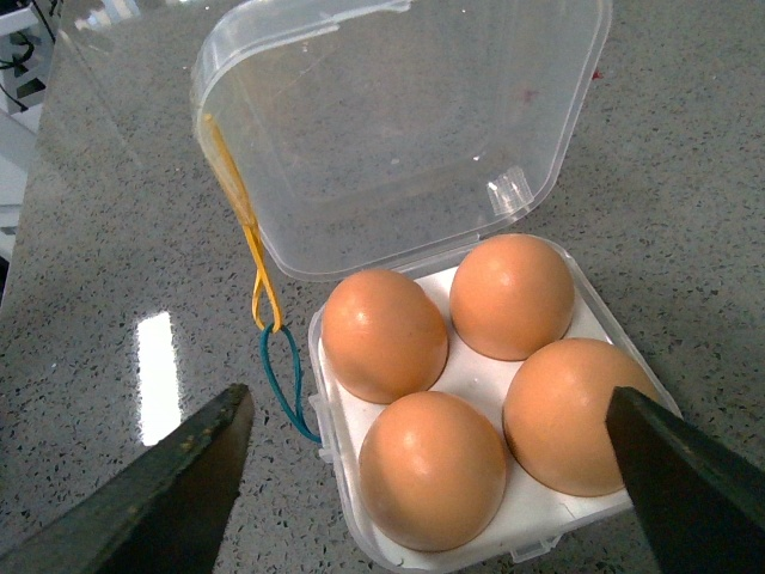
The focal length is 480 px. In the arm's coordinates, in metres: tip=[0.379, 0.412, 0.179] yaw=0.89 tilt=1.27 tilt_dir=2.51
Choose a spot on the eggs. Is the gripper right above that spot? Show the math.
Eggs: pixel (427, 401)
Spot straight below the gripper: (428, 442)
Gap right in the image ≈ 0.001 m
Gap up in the image ≈ 0.012 m
Image right, in the arm's axes = (cos(yaw), sin(yaw)) = (cos(0.89), sin(0.89)) = (0.629, 0.777)
Image up, in the arm's axes = (-sin(yaw), cos(yaw)) = (-0.777, 0.629)
Move = gap right * image right + gap up * image up = 0.001 * (0.629, 0.777) + 0.012 * (-0.777, 0.629) = (-0.009, 0.008) m
New position = tip + move = (0.379, 0.412) + (-0.009, 0.008) = (0.370, 0.420) m
Distance to move = sqrt((-0.009)^2 + 0.008^2) = 0.012 m
Lined up (within 0.02 m)? 0.012 < 0.02, so yes
